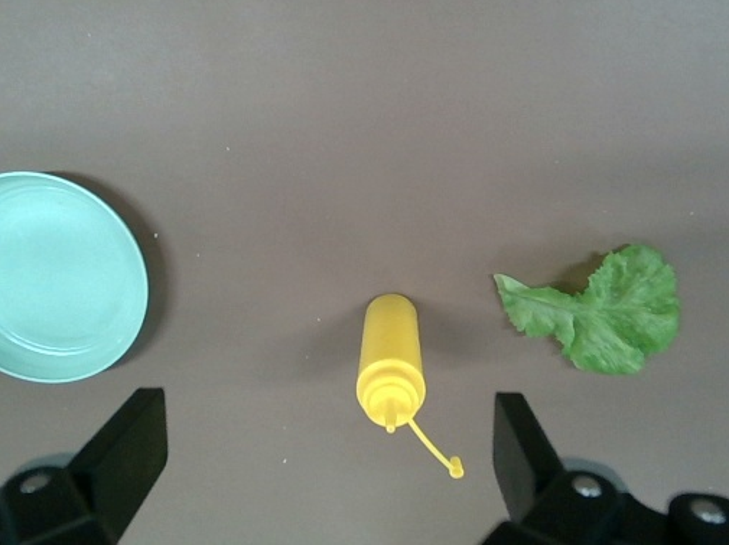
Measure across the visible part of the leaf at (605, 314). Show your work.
Actual size: about 14.3 cm
Opposite edges: (522, 333), (677, 299)
Apparent size = sqrt((677 - 522)^2 + (333 - 299)^2) = 159 px
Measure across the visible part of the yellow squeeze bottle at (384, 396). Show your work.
Actual size: about 4.4 cm
Opposite edges: (361, 404), (425, 385)
Apparent size = sqrt((425 - 361)^2 + (404 - 385)^2) = 67 px
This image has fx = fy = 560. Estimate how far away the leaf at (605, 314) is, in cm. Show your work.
Distance from the camera = focal length * actual size / apparent size = 560 * 14.3 / 159 = 50.4 cm
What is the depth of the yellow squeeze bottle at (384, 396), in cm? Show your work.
Distance from the camera = focal length * actual size / apparent size = 560 * 4.4 / 67 = 36.8 cm
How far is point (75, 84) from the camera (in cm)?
48.3
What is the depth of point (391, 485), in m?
0.555
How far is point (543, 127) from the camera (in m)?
0.477
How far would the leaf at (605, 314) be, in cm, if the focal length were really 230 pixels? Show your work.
Distance from the camera = focal length * actual size / apparent size = 230 * 14.3 / 159 = 20.7 cm
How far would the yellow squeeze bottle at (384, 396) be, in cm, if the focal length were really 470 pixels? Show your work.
Distance from the camera = focal length * actual size / apparent size = 470 * 4.4 / 67 = 30.9 cm
